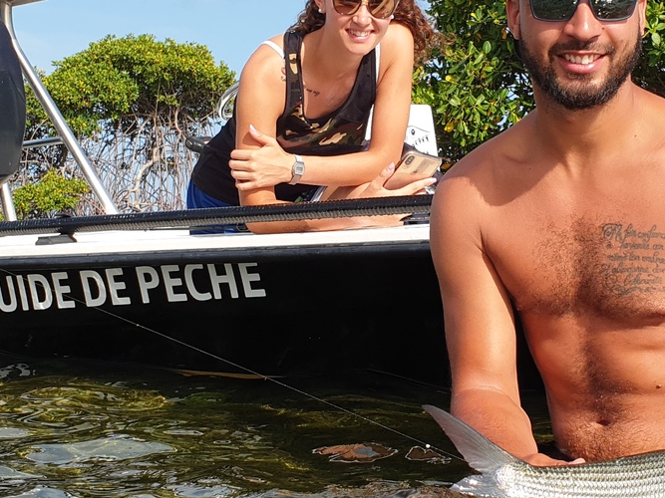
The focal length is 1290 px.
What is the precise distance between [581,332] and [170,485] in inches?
57.4

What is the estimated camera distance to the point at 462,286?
3.99 meters

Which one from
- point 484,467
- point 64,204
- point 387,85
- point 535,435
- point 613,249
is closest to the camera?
point 484,467

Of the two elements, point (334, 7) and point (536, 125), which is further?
point (334, 7)

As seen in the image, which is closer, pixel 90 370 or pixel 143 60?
pixel 90 370

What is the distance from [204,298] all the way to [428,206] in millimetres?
1397

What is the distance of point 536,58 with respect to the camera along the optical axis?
12.0 ft

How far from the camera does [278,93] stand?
616 cm

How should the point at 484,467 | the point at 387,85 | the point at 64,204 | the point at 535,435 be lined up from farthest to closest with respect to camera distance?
the point at 64,204 → the point at 387,85 → the point at 535,435 → the point at 484,467

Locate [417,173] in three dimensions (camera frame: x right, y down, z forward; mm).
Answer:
(449, -398, 6815)

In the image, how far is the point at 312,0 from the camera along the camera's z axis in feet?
20.0

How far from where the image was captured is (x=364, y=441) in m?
4.97

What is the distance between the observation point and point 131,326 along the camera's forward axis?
6435 mm

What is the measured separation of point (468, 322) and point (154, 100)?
21.7 m

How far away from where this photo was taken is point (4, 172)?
857 cm

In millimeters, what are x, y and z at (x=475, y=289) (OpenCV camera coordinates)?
(438, 123, 3957)

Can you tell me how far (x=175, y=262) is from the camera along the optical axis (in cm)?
599

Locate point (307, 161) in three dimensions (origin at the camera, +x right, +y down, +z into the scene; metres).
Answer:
(-0.12, -0.41, 6.12)

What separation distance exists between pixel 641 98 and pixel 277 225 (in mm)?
2464

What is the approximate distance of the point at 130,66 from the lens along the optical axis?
81.2ft

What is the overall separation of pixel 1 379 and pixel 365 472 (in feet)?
9.73

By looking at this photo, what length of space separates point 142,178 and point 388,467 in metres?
19.6
